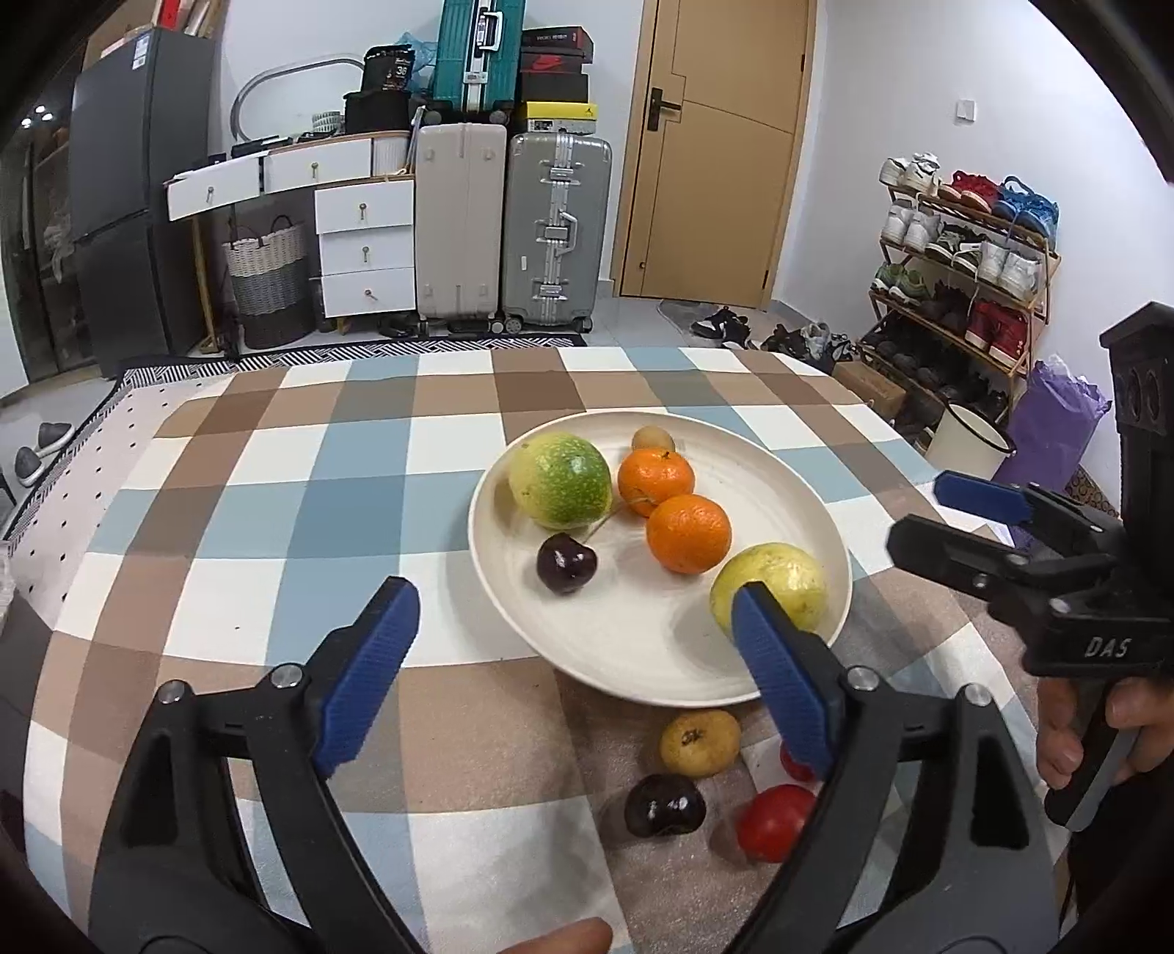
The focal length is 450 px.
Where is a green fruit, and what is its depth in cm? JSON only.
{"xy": [562, 481], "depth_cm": 21.1}
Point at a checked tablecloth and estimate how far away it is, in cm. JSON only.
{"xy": [294, 514], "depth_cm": 22.2}
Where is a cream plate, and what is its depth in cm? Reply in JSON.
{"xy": [771, 470], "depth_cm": 27.1}
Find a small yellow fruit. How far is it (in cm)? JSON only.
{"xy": [699, 742], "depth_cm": 13.3}
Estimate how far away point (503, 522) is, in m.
0.229
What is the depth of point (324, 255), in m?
1.323
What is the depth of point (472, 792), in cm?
12.8
